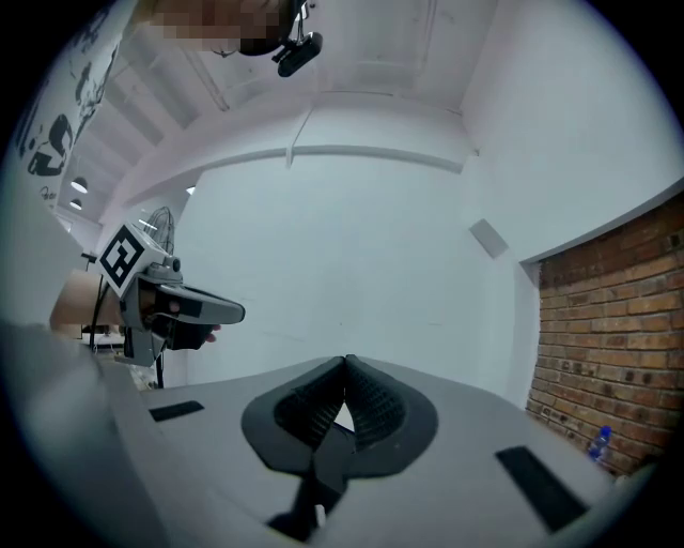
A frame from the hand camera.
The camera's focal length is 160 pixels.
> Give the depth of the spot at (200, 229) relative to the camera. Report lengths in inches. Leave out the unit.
43.0
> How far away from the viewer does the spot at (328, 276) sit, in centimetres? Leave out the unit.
90.8
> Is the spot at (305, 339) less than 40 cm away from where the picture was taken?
No.
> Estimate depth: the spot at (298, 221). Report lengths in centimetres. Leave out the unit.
100.6
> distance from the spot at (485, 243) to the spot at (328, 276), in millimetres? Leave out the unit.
1026
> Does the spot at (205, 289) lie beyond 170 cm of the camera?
No.
